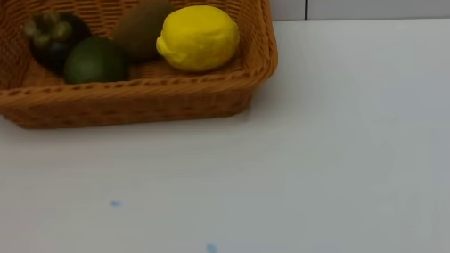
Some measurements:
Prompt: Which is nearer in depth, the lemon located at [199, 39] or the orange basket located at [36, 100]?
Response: orange basket

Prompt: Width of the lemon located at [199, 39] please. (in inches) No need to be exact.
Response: 3

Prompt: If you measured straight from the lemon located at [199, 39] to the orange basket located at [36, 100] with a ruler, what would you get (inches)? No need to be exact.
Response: 6

